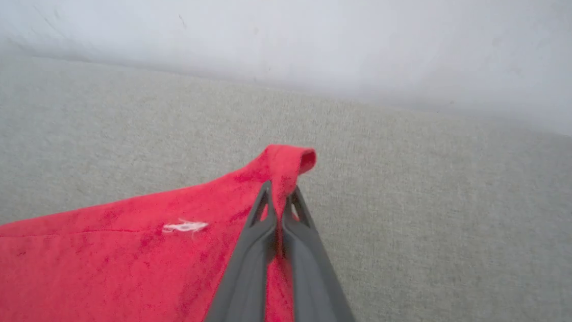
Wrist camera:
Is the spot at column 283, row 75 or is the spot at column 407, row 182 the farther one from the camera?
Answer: The spot at column 283, row 75
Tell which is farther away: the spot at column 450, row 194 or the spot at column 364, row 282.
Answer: The spot at column 450, row 194
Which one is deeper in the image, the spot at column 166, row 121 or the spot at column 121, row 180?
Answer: The spot at column 166, row 121
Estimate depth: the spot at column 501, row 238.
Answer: 7 in
